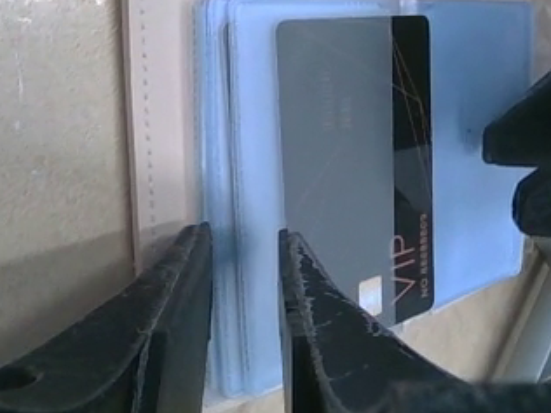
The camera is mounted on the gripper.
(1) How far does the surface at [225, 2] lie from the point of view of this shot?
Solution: 5.7 in
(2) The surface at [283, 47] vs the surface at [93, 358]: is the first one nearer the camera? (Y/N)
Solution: N
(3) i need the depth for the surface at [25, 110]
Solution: 5.0 in
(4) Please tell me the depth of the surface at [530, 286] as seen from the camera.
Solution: 10.4 in
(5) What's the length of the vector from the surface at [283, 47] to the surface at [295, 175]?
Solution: 1.2 in
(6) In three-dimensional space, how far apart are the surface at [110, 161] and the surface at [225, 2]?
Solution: 1.7 in
